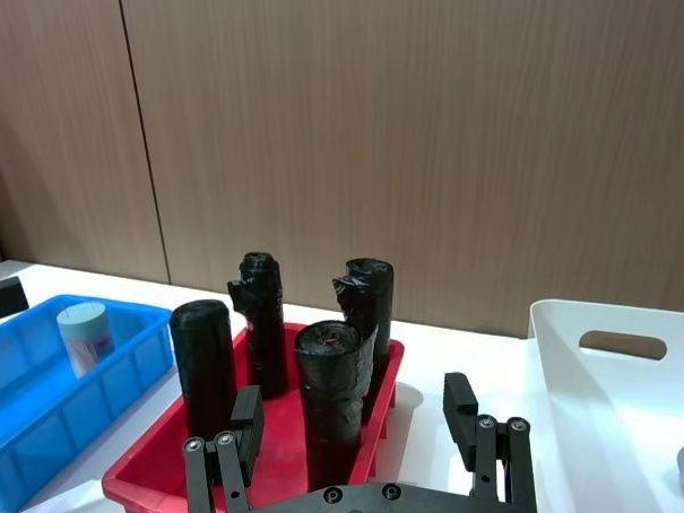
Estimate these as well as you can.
In the comparison between point 635,477 and point 77,79, the closer to the camera is point 635,477.
Of point 348,249 and point 400,350, the more remote from the camera is point 348,249.
Measured point to point, point 348,249 and point 400,350 are 21.5 cm apart.
Point 681,495 lies at roughly 37.4 cm from the camera.
The depth at point 466,60 is 49.6 cm.
